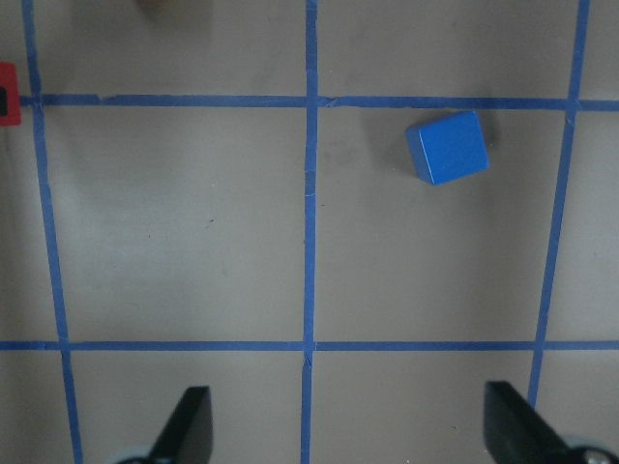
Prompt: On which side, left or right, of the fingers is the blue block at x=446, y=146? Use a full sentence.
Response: In this image, the blue block at x=446, y=146 sits on the gripper's right.

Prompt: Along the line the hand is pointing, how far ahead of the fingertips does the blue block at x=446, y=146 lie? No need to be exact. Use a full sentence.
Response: Depth-wise, along the approach, the blue block at x=446, y=146 lies in front of the fingers by 0.22 m.

